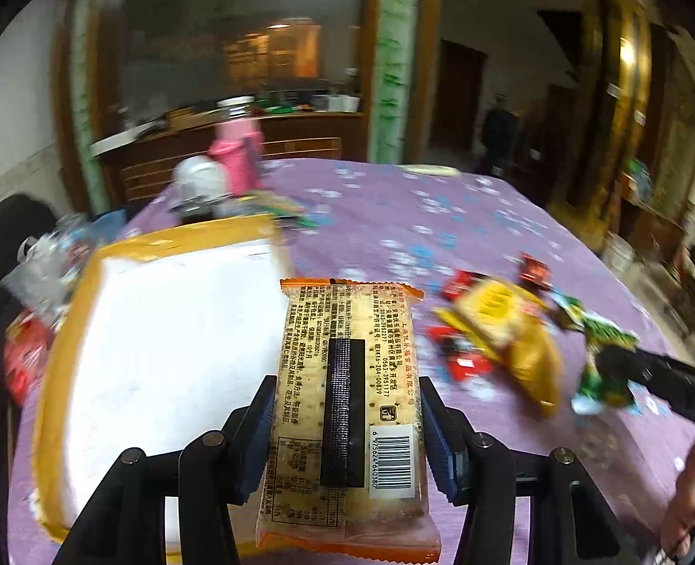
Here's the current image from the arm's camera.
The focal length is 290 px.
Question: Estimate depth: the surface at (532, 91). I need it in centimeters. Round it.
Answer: 287

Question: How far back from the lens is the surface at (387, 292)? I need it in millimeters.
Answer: 135

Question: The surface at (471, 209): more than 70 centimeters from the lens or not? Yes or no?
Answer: No.

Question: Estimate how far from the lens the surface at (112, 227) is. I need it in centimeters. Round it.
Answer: 86

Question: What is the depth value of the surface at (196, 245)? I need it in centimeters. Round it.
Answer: 32

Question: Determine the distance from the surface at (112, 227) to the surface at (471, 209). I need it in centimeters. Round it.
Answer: 121

